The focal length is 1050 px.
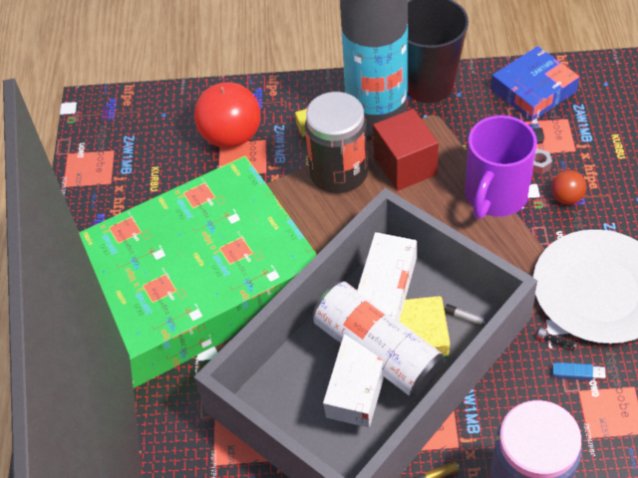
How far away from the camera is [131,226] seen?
1168 mm

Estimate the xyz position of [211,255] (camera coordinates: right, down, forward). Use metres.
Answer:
(-0.116, 0.018, 1.138)

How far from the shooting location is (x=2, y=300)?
81.36 inches

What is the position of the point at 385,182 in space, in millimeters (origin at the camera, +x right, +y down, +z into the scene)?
(79, -67, 1254)

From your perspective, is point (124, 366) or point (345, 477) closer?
point (124, 366)

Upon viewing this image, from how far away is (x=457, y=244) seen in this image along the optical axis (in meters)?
1.11

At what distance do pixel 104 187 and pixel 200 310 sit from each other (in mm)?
263

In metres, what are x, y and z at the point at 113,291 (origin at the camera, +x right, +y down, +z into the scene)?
(-0.217, 0.055, 1.118)

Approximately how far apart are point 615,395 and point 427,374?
0.677 ft

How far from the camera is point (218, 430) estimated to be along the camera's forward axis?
42.31 inches

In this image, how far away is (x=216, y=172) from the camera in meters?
1.21

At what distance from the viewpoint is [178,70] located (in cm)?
241.6

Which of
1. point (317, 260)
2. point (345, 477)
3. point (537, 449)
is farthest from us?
point (317, 260)

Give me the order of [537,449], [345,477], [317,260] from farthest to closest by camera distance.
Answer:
[317,260], [345,477], [537,449]

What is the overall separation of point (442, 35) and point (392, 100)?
131 mm

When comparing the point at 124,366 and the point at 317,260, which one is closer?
the point at 124,366

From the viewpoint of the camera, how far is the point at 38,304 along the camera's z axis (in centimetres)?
63.7

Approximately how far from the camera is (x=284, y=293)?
1.08 m

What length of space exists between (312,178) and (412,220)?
0.16 metres

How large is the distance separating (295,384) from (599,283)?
352 millimetres

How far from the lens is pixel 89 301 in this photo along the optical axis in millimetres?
827

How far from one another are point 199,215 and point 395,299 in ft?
0.82

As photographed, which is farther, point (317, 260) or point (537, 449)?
point (317, 260)
